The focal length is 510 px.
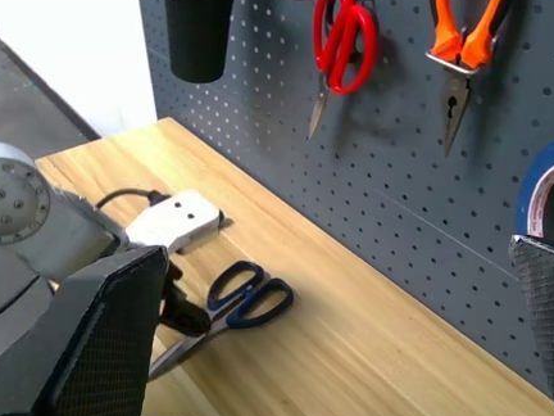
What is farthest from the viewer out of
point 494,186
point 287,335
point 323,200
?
point 323,200

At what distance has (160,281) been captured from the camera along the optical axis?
0.329 ft

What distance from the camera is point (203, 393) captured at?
440 mm

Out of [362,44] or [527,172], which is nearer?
[527,172]

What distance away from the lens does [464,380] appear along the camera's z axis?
44.5 cm

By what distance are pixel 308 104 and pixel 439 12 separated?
231mm

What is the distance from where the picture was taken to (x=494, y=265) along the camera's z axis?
0.451m

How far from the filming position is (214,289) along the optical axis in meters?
0.534

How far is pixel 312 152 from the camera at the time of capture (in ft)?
1.953

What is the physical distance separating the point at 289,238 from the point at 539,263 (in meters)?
0.511

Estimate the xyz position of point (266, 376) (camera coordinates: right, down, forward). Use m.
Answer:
(-0.009, 0.153, 0.452)

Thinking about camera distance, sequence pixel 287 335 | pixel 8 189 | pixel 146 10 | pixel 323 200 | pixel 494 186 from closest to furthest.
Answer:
pixel 8 189, pixel 494 186, pixel 287 335, pixel 323 200, pixel 146 10

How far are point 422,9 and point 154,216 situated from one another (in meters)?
0.326

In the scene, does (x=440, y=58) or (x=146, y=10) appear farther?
(x=146, y=10)

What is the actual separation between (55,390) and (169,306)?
38.1 cm

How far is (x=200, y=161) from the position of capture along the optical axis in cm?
73.4

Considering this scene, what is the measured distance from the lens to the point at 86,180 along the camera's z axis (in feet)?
2.296

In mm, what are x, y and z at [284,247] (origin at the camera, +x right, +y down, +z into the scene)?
(9, 45, 588)

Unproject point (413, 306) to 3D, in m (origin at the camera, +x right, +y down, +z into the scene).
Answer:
(0.142, 0.102, 0.515)

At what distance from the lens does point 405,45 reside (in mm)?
422

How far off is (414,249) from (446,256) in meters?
0.041

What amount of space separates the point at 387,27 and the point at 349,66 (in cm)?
5.4

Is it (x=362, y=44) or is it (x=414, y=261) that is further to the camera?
(x=414, y=261)
